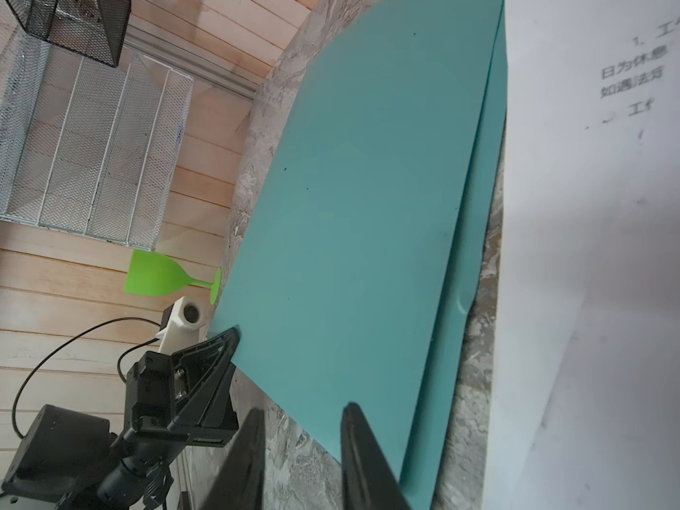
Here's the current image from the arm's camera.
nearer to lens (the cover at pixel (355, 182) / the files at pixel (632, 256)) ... The files.
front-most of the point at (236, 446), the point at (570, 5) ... The point at (236, 446).
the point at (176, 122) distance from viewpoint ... 57.6 cm.
